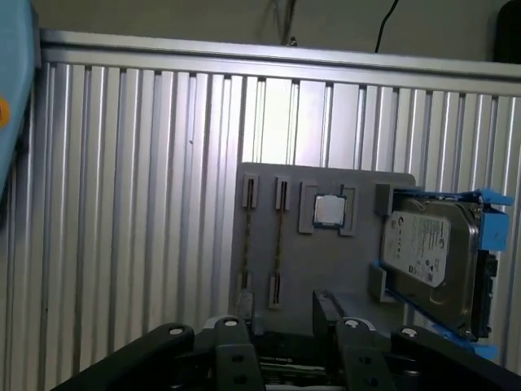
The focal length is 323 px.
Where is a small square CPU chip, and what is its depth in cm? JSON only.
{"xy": [329, 210], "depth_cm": 35.8}
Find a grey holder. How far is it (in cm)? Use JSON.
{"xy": [326, 183], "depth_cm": 36.5}
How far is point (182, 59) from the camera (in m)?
0.364
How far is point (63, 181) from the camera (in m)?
0.368
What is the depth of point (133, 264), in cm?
37.4
